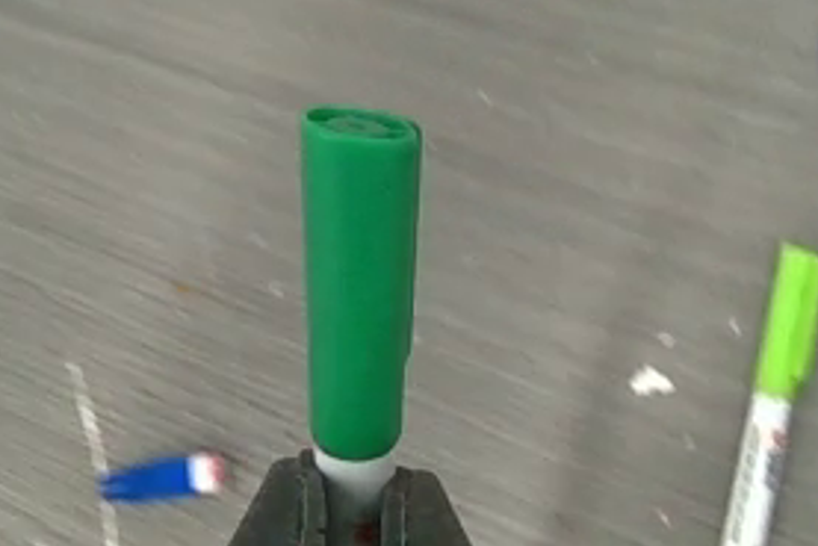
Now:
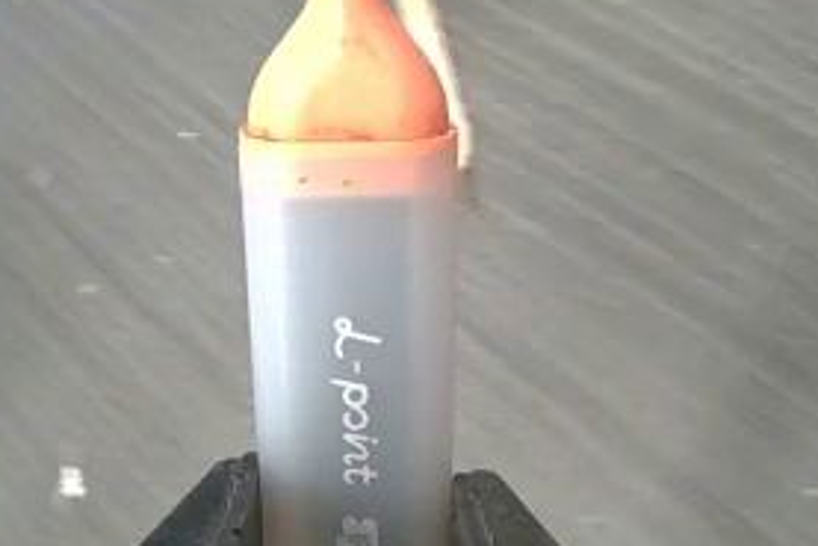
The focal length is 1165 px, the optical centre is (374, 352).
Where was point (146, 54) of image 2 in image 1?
out of view
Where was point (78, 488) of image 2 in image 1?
out of view
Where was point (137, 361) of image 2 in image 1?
out of view
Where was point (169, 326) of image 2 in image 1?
out of view
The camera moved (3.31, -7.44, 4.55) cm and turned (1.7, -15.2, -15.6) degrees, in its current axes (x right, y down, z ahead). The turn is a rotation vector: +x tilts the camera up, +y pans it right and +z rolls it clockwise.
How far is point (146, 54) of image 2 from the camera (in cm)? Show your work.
Match in image 1: out of view, so can't triangulate
Depth by eye ≈ 42.6 cm
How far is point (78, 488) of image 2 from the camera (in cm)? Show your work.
Match in image 1: out of view, so can't triangulate
Depth by eye ≈ 39.5 cm
